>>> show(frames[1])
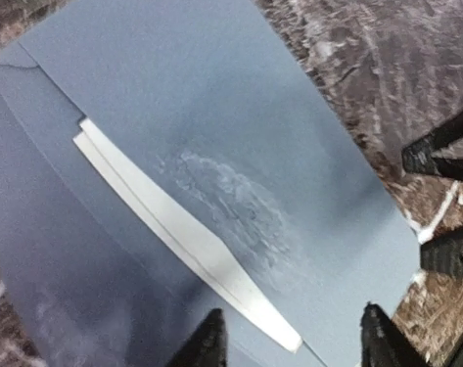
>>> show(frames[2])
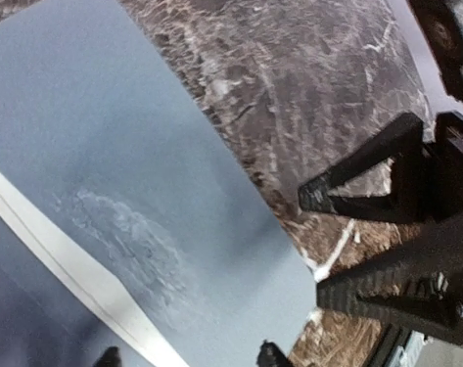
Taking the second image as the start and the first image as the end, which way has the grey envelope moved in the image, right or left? right
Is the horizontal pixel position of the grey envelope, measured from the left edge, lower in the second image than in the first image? yes
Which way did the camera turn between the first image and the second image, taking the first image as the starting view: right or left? right
